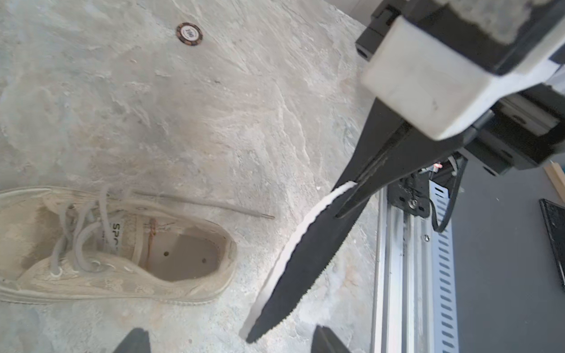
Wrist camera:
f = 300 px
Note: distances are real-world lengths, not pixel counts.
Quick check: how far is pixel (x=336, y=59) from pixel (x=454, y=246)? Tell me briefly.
I get 34.1 centimeters.
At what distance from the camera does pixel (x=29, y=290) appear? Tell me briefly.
Pixel (x=29, y=290) sits about 20.8 centimeters away.
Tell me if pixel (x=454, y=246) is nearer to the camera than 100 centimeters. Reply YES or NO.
YES.
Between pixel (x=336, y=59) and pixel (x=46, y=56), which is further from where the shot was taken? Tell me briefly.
That's pixel (x=336, y=59).
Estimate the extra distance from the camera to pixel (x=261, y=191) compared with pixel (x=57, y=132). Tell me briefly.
9.7 centimeters behind.
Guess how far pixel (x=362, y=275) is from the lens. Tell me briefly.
It's roughly 41.9 centimeters from the lens.
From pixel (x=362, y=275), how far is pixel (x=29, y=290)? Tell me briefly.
36.5 centimeters or so.
